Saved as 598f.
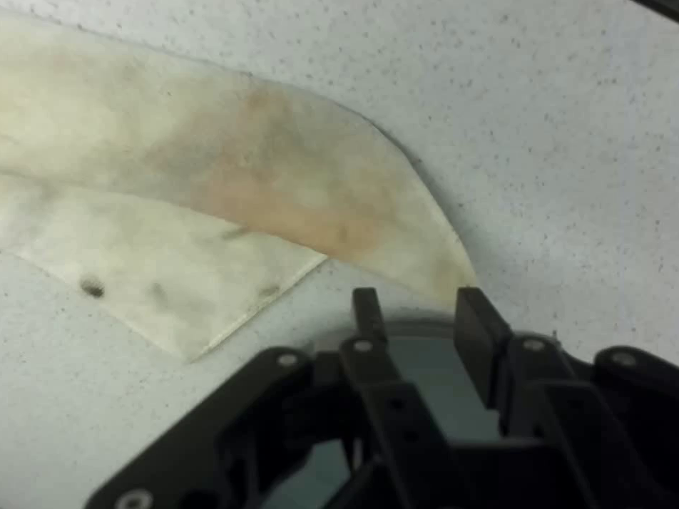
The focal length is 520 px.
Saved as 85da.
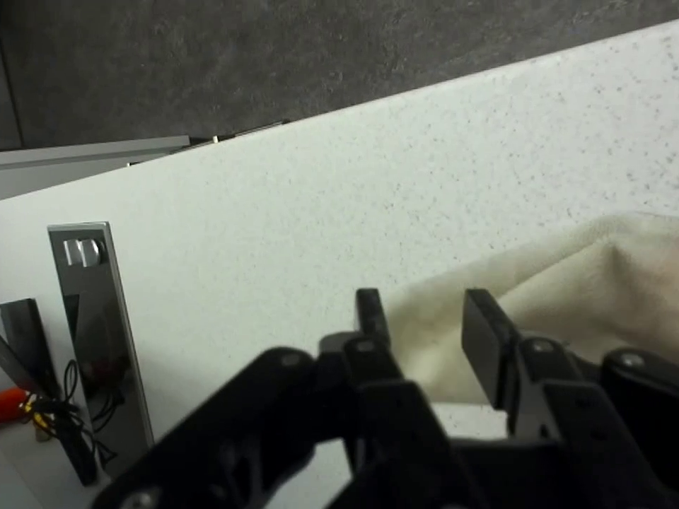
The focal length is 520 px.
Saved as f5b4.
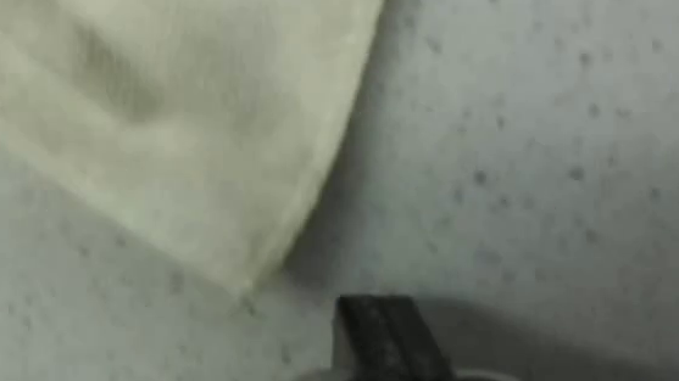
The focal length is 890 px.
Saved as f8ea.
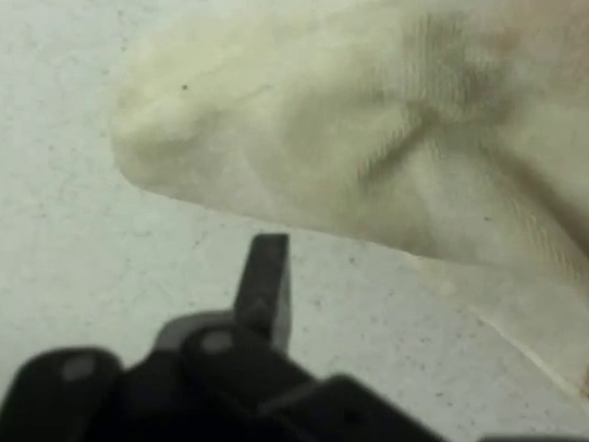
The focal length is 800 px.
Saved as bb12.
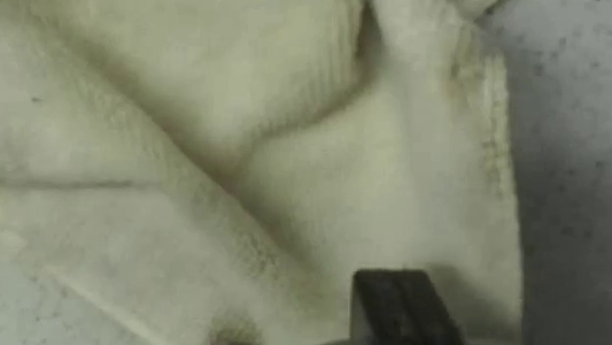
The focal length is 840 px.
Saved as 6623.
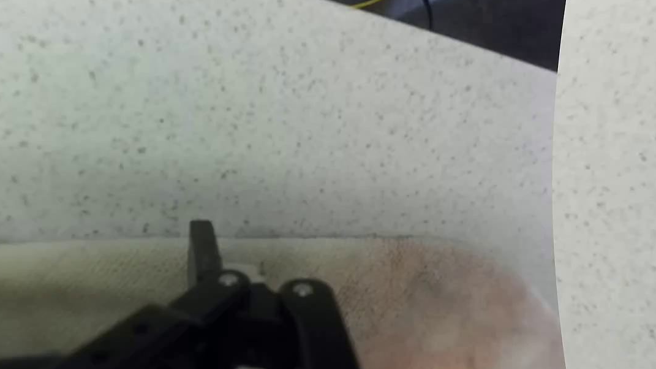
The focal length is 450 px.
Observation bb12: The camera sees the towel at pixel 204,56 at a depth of 187 millimeters.
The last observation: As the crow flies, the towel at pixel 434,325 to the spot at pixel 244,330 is 99 millimeters.
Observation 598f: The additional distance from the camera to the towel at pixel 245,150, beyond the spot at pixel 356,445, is 154 millimeters.
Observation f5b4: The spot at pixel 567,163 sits 175 millimeters from the camera.
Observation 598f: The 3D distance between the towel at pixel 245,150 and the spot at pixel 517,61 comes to 134 millimeters.
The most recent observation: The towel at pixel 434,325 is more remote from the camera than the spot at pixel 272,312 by 74 millimeters.
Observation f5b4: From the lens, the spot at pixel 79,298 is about 194 millimeters away.
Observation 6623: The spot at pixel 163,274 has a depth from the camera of 161 millimeters.
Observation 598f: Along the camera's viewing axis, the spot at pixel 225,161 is 267 millimeters out.
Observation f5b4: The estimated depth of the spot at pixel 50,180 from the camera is 184 millimeters.
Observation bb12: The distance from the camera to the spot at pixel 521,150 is 199 millimeters.
